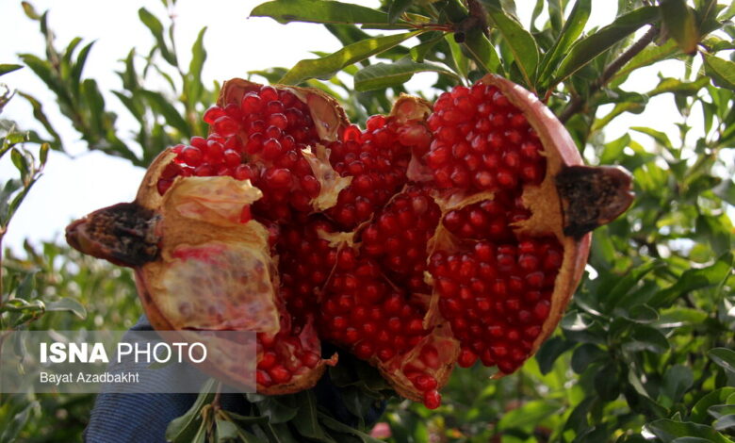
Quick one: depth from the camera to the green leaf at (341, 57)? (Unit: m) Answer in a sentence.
The camera is separated from the green leaf at (341, 57) by 0.348 m.

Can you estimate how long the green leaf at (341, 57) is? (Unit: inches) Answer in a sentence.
Measured along its longest side, the green leaf at (341, 57) is about 2.0 in.

